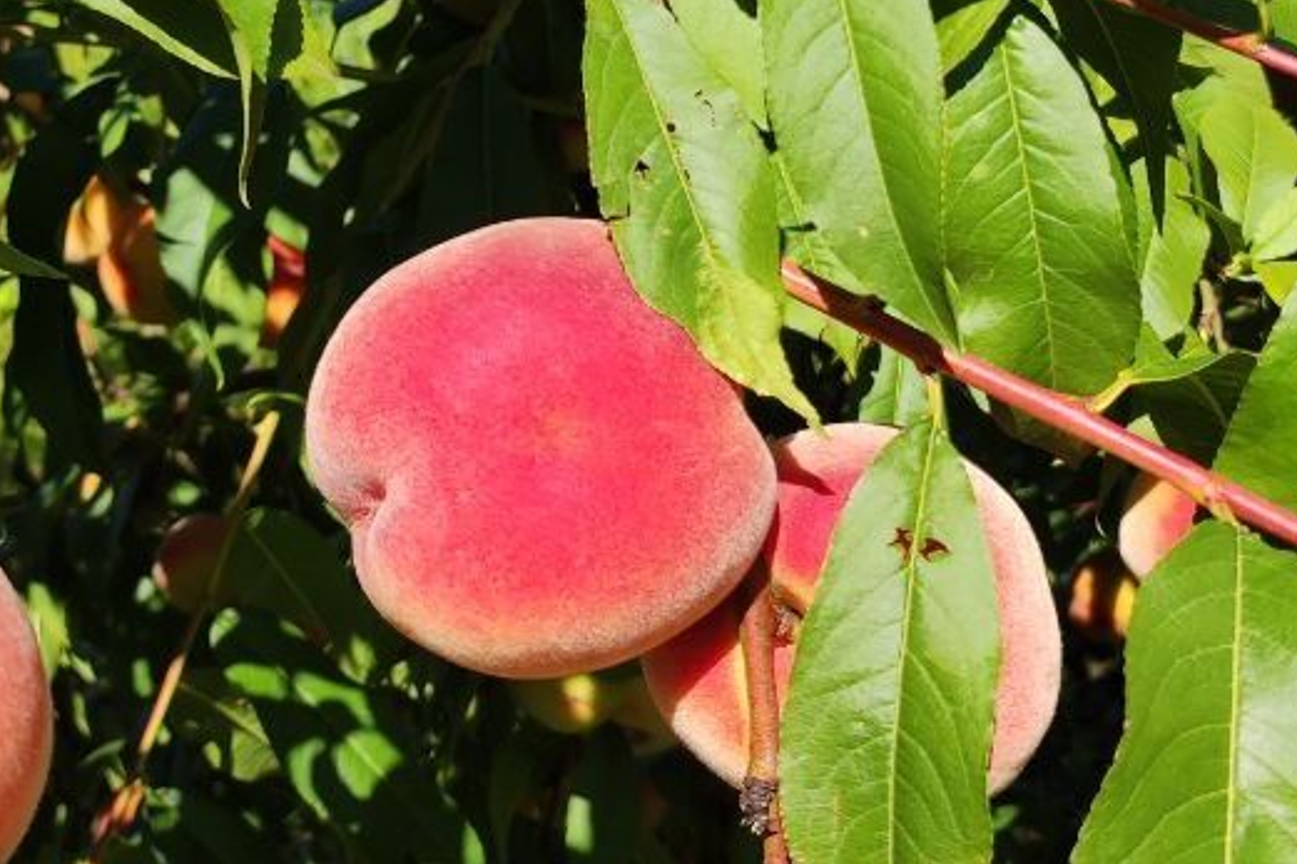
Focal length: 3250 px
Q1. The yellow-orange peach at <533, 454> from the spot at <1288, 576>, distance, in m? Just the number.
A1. 0.117

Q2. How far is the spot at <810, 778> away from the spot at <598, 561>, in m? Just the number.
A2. 0.048

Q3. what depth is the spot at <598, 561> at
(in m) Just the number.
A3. 0.511

